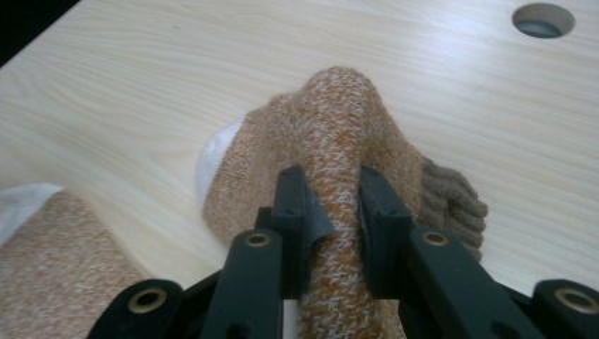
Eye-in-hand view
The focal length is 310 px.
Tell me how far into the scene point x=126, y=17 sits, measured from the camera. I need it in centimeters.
approx. 39.1 cm
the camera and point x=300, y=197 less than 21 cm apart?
yes
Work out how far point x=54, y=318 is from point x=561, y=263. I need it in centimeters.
approx. 34.5 cm
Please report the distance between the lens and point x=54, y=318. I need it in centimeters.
approx. 22.4 cm
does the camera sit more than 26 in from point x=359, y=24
no
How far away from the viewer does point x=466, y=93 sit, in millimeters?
approx. 252 mm
